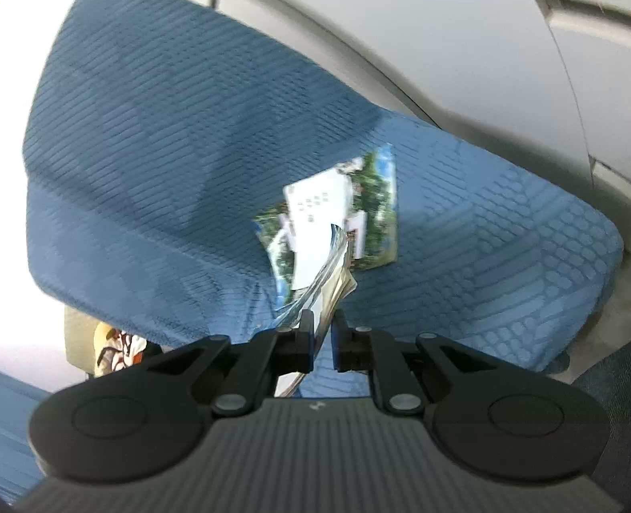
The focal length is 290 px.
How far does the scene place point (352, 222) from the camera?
37.6 cm

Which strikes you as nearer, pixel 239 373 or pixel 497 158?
pixel 239 373

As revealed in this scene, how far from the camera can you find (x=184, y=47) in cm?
29.0

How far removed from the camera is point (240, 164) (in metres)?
0.411

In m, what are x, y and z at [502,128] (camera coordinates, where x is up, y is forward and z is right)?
(0.179, 0.336, 0.266)

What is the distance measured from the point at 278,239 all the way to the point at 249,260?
6.0 cm

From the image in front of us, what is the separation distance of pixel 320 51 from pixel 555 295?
1.550ft

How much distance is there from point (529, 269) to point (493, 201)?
2.78 inches

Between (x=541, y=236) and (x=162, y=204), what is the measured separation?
463 mm

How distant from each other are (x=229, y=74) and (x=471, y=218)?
1.102 feet

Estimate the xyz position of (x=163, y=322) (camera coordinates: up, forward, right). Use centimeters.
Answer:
(-15.2, 60.7, -34.4)

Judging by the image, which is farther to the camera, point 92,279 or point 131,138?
point 92,279

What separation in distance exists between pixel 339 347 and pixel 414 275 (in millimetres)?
200

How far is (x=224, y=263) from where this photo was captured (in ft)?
1.551

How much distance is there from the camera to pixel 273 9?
13.37 inches

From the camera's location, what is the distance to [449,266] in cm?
24.6

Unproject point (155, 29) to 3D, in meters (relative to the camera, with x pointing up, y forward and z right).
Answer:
(0.291, 0.263, -0.211)

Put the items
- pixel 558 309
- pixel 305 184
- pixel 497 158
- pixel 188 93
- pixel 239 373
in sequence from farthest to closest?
pixel 305 184
pixel 188 93
pixel 497 158
pixel 558 309
pixel 239 373

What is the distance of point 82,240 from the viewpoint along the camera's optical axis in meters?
0.446

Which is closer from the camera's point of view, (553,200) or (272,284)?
(553,200)

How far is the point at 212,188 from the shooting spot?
16.37 inches

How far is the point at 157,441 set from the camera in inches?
1.65

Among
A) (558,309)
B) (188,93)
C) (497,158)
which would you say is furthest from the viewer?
(188,93)
